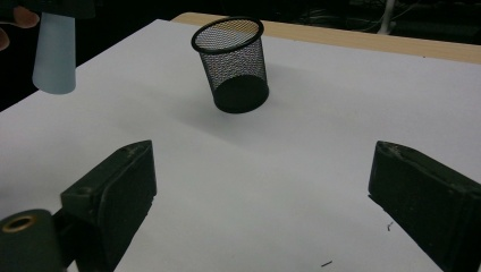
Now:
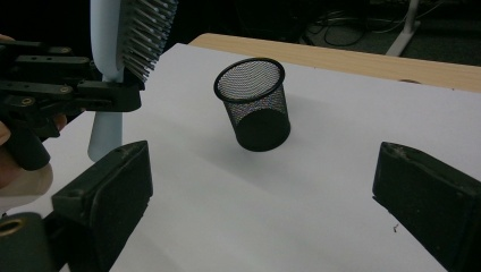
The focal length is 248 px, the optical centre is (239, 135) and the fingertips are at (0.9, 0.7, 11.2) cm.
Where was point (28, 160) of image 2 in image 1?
out of view
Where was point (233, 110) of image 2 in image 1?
[209, 61]
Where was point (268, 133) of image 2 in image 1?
[246, 95]
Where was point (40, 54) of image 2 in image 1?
out of view
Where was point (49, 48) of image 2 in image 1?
out of view
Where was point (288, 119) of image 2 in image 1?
[267, 82]
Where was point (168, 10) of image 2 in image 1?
out of view
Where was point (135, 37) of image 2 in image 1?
out of view
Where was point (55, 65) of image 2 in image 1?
out of view
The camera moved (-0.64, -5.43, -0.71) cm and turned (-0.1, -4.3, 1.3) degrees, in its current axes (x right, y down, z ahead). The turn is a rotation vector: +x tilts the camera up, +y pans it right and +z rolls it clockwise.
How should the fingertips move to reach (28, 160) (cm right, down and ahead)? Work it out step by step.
Match in image 1: out of view, so can't triangulate
Estimated depth ≈ 21.1 cm
Right of the camera ≈ -18.2 cm
Down from the camera ≈ 2.2 cm
From the fingertips = (right, down, depth) − fingertips = (-18.2, 2.2, 21.1) − (0.9, 0.7, 11.2) = (-19.1, 1.5, 9.9) cm
If I closed now, would that point be between the fingertips? no
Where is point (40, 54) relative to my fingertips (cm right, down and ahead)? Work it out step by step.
Match in image 1: out of view, so can't triangulate
Estimated depth ≈ 19.3 cm
Right of the camera ≈ -15.8 cm
Down from the camera ≈ -6.4 cm
From the fingertips = (right, down, depth) − fingertips = (-15.8, -6.4, 19.3) − (0.9, 0.7, 11.2) = (-16.7, -7.1, 8.1) cm
If I closed now, would that point be between the fingertips? no
